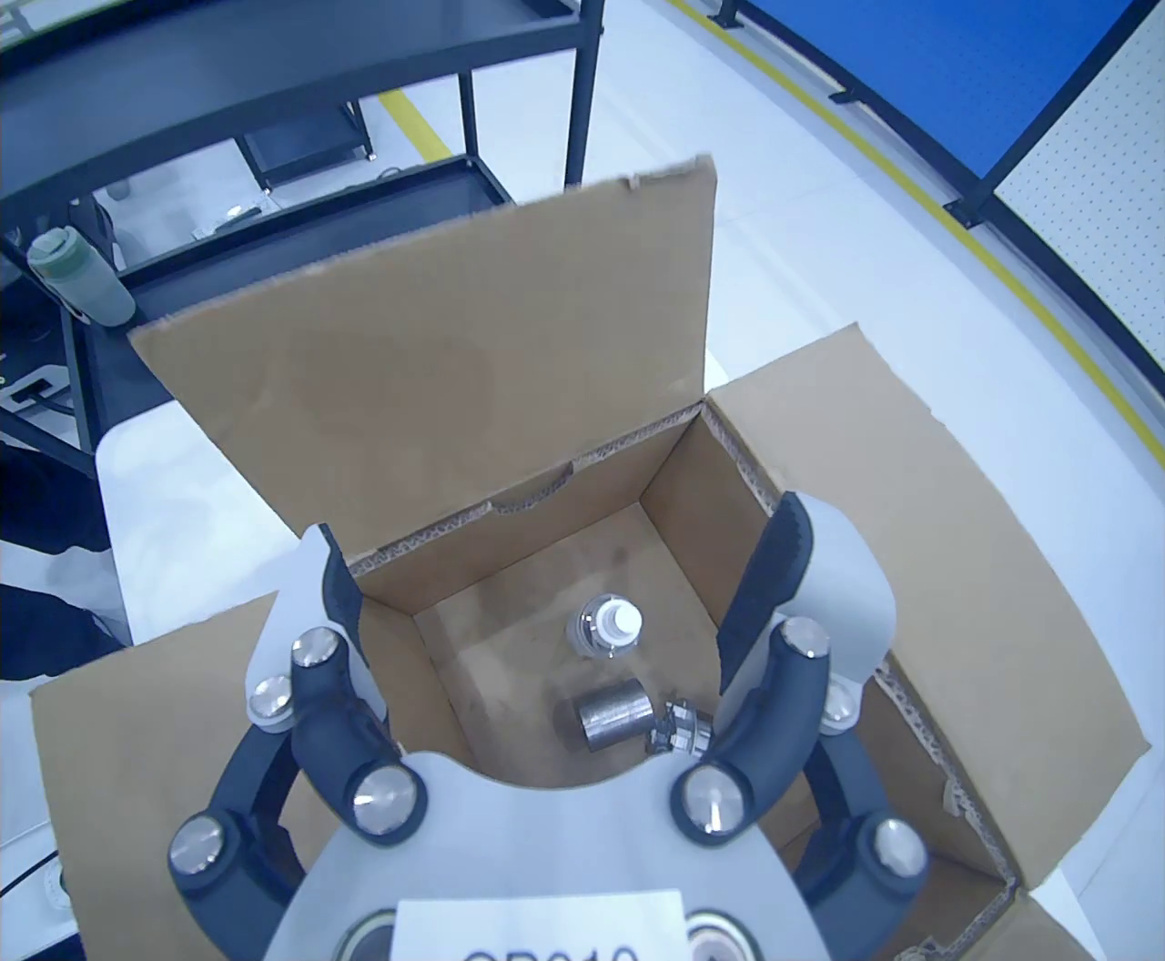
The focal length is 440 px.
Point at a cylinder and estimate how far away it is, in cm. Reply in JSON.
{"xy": [616, 712], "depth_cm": 30.5}
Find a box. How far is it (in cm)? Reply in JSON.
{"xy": [487, 401], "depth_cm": 20.4}
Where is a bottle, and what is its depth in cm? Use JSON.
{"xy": [608, 625], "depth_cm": 25.3}
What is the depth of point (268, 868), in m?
0.06
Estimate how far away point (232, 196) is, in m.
1.23
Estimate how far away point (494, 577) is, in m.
0.36
